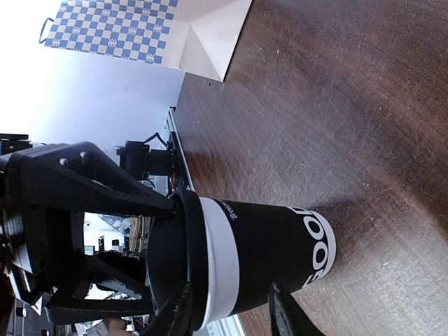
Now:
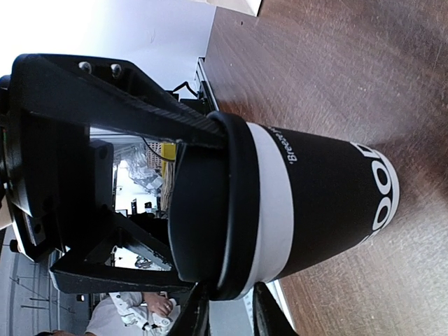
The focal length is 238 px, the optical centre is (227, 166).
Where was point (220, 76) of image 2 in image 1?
[188, 130]
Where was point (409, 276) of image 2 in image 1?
[340, 315]
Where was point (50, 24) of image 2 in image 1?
[33, 62]
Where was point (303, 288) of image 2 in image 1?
[259, 326]
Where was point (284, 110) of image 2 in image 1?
[241, 174]
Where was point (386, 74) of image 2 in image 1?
[322, 155]
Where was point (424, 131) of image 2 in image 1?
[348, 204]
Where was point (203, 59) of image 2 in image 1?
[174, 108]
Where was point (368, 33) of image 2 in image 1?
[311, 117]
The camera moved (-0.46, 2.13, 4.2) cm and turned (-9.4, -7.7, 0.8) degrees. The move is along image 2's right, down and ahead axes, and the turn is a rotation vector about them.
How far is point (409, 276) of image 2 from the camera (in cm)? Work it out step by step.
Match in image 1: (340, 315)
Lens distortion: too large to triangulate
Depth by eye ~ 10.6 cm
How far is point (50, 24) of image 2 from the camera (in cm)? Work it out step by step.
Match in image 1: (33, 62)
Lens distortion: too large to triangulate
Depth by eye ~ 42.1 cm
